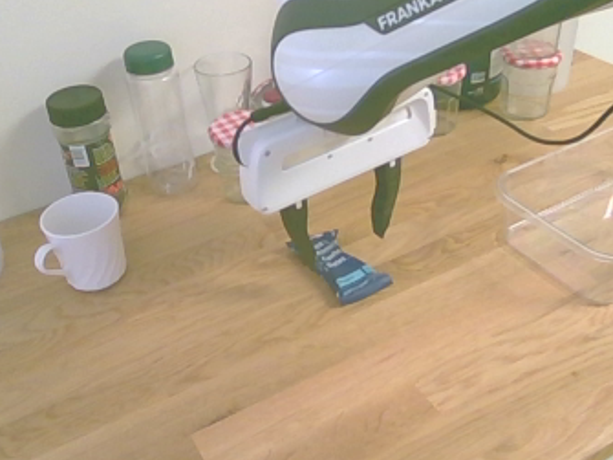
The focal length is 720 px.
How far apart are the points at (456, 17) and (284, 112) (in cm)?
25.0
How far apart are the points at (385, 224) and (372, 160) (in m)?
0.094
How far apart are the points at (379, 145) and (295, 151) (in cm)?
9.2
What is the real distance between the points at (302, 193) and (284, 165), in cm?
3.9
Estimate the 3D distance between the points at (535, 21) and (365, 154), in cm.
31.6
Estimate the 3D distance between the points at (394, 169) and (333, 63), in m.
0.284
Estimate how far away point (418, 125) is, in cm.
69.3
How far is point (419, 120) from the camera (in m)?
0.690
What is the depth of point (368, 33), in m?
0.428
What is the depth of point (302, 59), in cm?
45.9
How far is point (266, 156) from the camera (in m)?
0.619
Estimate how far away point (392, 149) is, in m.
0.692
